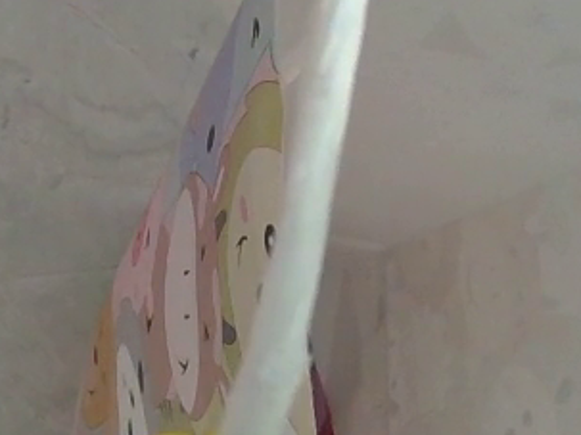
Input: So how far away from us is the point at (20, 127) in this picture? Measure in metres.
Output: roughly 0.371 metres
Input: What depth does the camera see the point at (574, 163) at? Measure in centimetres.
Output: roughly 24.0 centimetres
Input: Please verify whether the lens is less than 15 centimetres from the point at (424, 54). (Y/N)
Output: N
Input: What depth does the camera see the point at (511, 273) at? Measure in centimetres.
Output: roughly 26.6 centimetres
